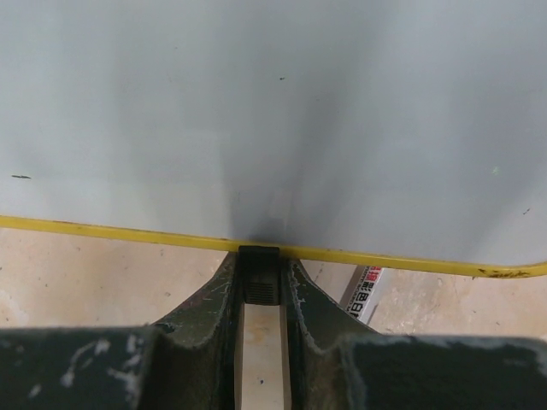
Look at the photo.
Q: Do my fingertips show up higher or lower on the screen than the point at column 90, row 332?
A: higher
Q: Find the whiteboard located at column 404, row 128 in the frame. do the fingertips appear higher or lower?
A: lower
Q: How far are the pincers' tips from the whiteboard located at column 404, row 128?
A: 8.0 centimetres
